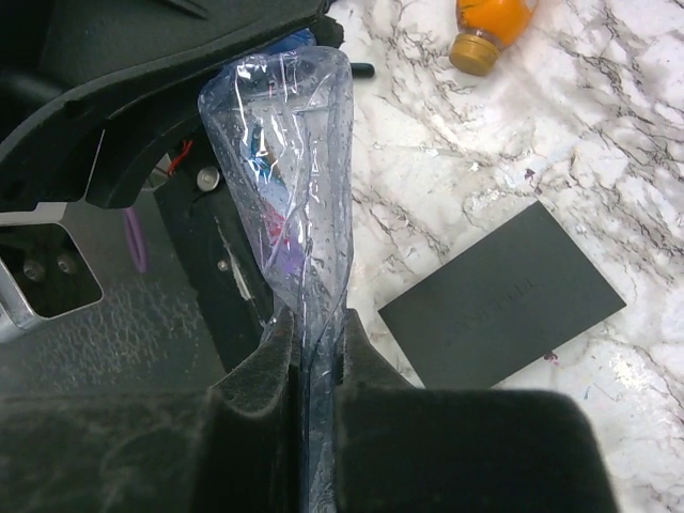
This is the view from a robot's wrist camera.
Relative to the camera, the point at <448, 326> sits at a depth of 33.9 cm.
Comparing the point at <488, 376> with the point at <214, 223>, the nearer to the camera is the point at <488, 376>.
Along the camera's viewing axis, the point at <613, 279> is 32.2 cm out.
